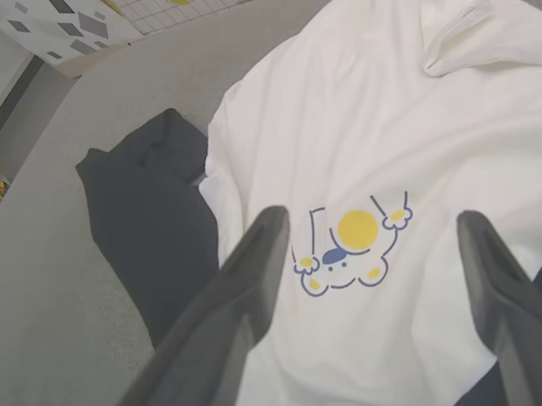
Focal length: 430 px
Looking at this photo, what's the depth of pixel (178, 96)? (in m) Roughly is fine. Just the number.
0.46
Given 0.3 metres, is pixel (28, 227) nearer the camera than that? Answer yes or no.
No
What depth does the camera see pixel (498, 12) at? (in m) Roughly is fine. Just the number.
0.25
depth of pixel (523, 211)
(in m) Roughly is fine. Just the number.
0.20
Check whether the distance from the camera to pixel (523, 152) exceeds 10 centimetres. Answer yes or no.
Yes
